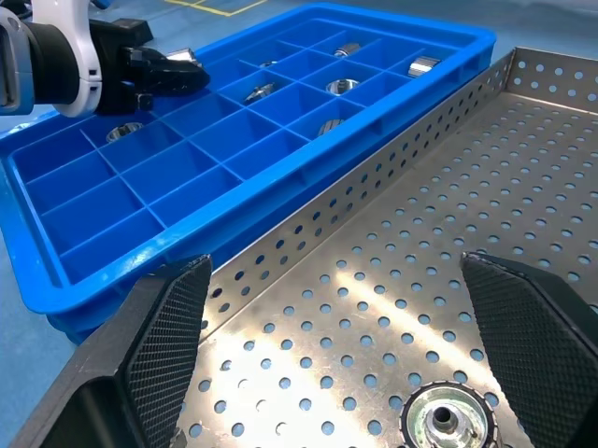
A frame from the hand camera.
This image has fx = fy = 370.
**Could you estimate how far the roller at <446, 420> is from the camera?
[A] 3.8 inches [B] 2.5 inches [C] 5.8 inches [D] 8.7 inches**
[C] 5.8 inches

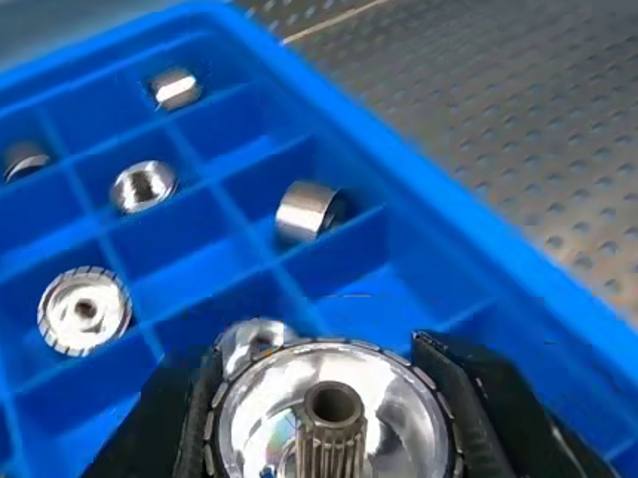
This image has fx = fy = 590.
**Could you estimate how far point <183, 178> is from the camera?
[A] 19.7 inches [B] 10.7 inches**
[B] 10.7 inches

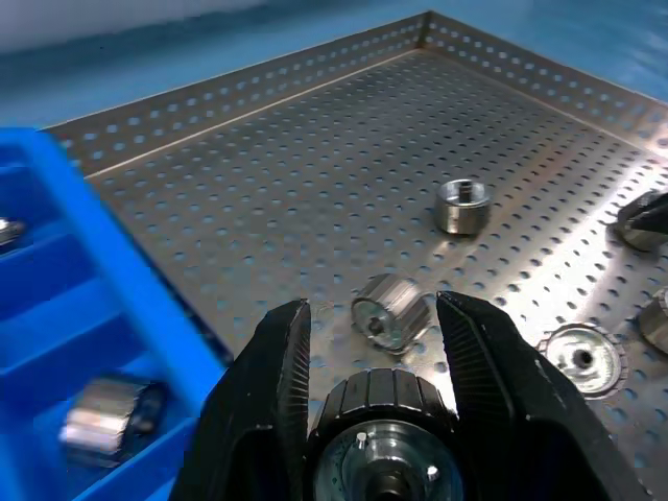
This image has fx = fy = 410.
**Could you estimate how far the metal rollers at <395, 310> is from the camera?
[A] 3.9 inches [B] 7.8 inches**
[B] 7.8 inches

